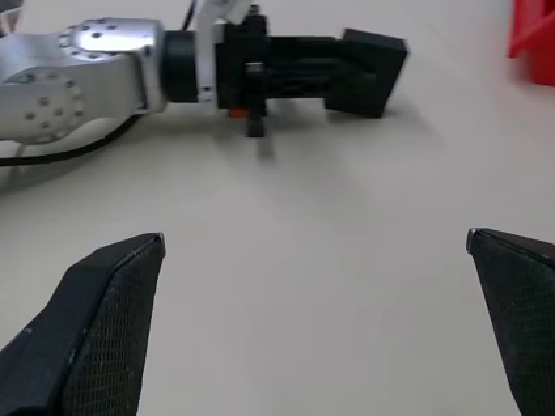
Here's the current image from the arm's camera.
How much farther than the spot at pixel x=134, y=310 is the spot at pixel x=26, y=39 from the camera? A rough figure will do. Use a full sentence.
The spot at pixel x=26, y=39 is farther from the camera than the spot at pixel x=134, y=310 by 227 mm.
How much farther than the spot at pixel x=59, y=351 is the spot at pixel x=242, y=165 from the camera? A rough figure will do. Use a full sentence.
The spot at pixel x=242, y=165 is farther from the camera than the spot at pixel x=59, y=351 by 291 mm.
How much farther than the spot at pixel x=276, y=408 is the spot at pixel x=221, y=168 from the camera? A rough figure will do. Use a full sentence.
The spot at pixel x=221, y=168 is farther from the camera than the spot at pixel x=276, y=408 by 119 mm.
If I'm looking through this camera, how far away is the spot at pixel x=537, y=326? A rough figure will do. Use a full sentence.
The estimated depth of the spot at pixel x=537, y=326 from the camera is 80 mm.
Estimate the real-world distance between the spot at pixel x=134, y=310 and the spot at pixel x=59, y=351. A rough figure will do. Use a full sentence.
Between the spot at pixel x=134, y=310 and the spot at pixel x=59, y=351, the distance is 21 mm.
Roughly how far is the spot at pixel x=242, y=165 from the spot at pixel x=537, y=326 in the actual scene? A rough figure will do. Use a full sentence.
The direct distance between the spot at pixel x=242, y=165 and the spot at pixel x=537, y=326 works out to 285 mm.
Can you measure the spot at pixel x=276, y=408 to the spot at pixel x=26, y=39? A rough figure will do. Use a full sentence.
The Euclidean distance from the spot at pixel x=276, y=408 to the spot at pixel x=26, y=39 measures 261 mm.
